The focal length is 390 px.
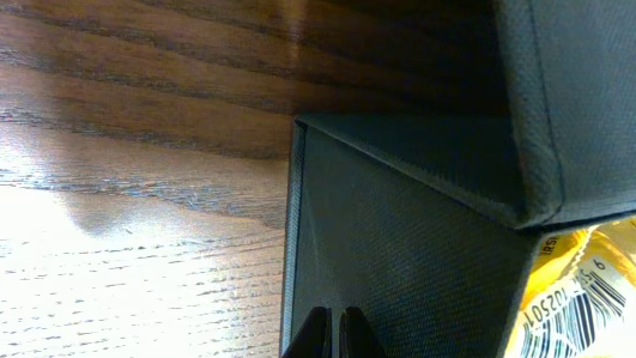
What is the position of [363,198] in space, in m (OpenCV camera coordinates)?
(0.011, 0.004, 0.090)

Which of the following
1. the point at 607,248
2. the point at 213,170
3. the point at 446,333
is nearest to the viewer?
the point at 446,333

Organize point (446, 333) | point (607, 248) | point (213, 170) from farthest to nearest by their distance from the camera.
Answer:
point (213, 170) → point (607, 248) → point (446, 333)

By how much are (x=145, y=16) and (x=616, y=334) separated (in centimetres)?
13.3

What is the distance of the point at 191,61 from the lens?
0.10 metres

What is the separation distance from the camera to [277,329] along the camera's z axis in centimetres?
14.4

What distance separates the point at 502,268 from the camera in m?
0.06

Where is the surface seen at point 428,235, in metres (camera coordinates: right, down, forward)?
(0.020, 0.010, 0.070)

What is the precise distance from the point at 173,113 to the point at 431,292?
0.255ft

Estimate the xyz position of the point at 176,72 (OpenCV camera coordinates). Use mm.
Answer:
(-36, -27, 101)

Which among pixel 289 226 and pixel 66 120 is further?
pixel 289 226

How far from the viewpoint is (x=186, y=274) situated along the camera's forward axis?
0.397 ft

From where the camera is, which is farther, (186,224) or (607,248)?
(186,224)

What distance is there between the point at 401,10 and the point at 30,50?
0.322ft

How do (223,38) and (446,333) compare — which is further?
(223,38)

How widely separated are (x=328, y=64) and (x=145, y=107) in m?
0.05

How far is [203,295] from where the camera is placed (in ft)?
0.41

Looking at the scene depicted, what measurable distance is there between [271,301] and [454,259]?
0.291ft

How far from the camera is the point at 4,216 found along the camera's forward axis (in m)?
0.10

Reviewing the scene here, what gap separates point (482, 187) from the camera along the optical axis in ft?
0.20

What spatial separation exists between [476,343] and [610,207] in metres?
0.03

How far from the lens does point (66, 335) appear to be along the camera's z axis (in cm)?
11.2

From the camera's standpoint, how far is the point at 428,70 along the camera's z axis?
0.435 ft
